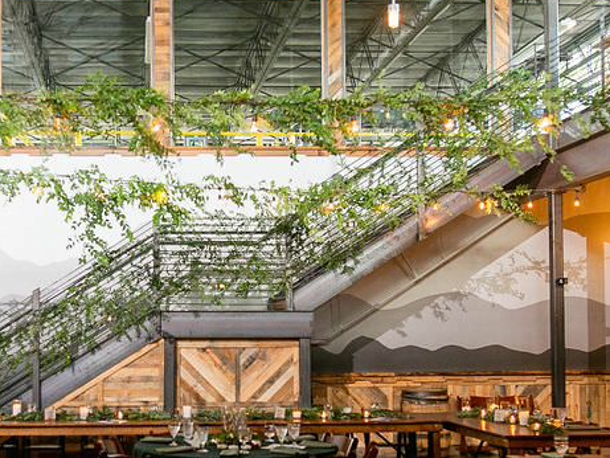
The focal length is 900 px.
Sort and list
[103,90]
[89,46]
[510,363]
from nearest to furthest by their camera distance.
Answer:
[103,90]
[510,363]
[89,46]

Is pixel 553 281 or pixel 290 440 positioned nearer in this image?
pixel 290 440

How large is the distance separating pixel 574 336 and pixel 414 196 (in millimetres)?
3947

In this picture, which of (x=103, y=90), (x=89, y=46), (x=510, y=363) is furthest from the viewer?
(x=89, y=46)

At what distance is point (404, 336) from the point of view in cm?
1301

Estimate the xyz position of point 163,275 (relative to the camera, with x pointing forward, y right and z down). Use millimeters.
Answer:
(11011, -1745, 574)

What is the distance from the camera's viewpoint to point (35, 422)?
866 centimetres

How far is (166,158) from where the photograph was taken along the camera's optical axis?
38.8ft

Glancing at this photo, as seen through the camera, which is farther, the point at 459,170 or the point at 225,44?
the point at 225,44

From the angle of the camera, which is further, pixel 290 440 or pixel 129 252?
pixel 129 252

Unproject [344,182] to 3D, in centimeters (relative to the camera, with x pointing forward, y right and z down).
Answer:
(1156, 47, -57)

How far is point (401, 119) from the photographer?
12420mm

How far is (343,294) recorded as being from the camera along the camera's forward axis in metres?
12.9

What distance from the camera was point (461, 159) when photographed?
440 inches

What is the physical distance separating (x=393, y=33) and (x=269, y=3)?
292cm

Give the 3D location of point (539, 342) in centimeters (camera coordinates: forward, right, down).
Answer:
(1332, 326, 162)

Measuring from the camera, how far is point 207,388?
33.1 ft

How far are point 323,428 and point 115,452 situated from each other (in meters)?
2.44

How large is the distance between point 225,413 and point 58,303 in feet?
12.9

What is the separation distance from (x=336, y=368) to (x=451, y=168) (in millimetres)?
3255

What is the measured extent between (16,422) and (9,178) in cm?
367

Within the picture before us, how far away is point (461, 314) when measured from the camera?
43.3 ft

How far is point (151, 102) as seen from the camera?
10618 mm
